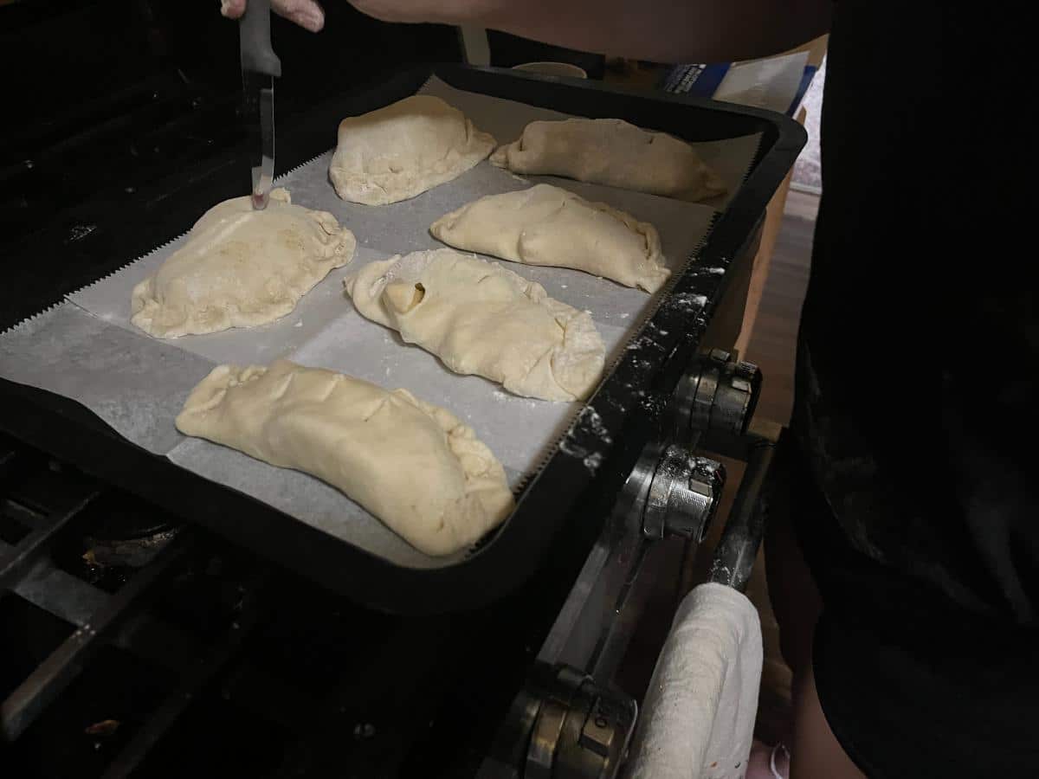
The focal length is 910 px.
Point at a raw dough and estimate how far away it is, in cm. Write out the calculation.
Position in the image: (358, 447)
Endpoints: (198, 384), (510, 509)
Size in the image = √((510 - 198)² + (509 - 384)²) = 336 px
Real size ≈ 16.2 cm
Depth = focal length · real size / size in the image = 910 · 16.2 / 336 = 43.9 cm
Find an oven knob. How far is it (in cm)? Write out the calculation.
Position in the image: (682, 494)
Endpoints: (661, 538), (700, 457)
Size in the image = √((700 - 661)² + (538 - 457)²) = 90 px
Real size ≈ 4.7 cm
Depth = focal length · real size / size in the image = 910 · 4.7 / 90 = 47.5 cm
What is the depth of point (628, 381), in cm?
43.7
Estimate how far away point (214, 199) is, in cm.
59.1
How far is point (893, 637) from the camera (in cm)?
44.1
